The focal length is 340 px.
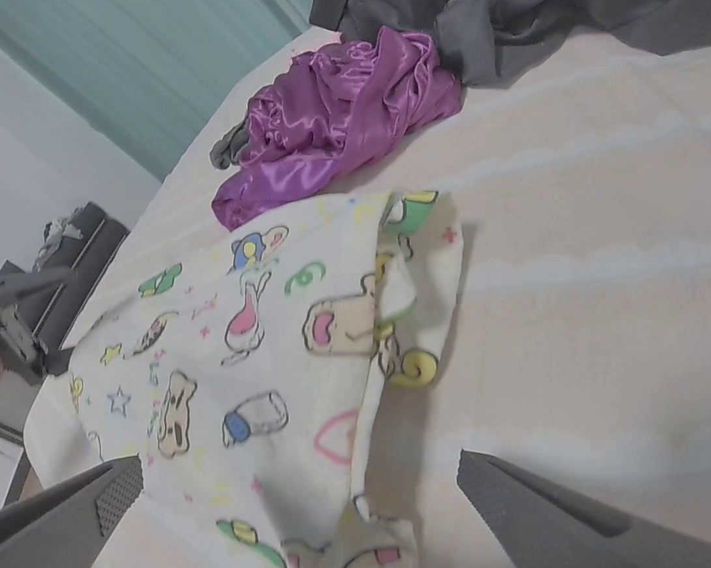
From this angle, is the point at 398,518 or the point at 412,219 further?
the point at 412,219

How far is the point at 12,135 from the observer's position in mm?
1293

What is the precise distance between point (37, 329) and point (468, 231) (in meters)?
2.183

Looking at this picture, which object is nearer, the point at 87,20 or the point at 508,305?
the point at 508,305

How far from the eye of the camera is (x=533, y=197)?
16.8 cm

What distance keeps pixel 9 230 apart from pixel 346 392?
246.7 cm

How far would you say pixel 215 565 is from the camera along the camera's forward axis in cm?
13.0

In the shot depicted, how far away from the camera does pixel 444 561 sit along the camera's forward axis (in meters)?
0.097

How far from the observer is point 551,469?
0.100 metres

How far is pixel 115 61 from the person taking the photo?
1.414m

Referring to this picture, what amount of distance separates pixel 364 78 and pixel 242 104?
68.5 cm

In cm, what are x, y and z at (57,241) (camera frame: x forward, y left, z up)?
(156.1, 179.4, 28.3)

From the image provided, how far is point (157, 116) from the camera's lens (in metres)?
1.754

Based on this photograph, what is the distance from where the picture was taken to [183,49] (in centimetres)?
141.0

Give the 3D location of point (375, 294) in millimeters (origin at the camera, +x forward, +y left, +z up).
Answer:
(135, -8, -4)

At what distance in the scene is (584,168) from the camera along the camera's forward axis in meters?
0.159

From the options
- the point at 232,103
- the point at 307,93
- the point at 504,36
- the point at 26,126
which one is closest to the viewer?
the point at 504,36

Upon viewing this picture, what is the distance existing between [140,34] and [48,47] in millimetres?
713

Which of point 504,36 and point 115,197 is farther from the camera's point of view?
point 115,197

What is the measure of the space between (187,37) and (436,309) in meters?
1.945

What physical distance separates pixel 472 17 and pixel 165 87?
204.4 cm

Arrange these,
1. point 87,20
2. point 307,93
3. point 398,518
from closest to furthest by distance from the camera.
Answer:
point 398,518, point 307,93, point 87,20

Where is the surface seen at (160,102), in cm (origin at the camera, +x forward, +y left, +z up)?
(167.9, 113.3, 112.0)
